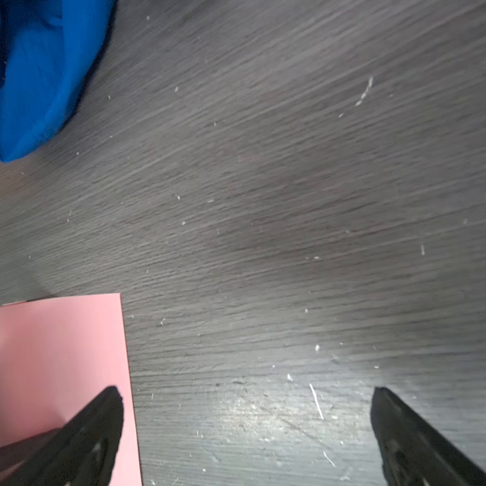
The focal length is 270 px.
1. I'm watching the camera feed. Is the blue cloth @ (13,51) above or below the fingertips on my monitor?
Above.
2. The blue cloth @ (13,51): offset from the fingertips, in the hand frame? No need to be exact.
Left by 136 mm, then up by 112 mm, then forward by 132 mm.
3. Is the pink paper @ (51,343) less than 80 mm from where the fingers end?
Nope.
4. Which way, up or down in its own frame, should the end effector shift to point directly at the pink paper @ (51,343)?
Down.
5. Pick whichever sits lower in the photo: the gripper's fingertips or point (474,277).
The gripper's fingertips.
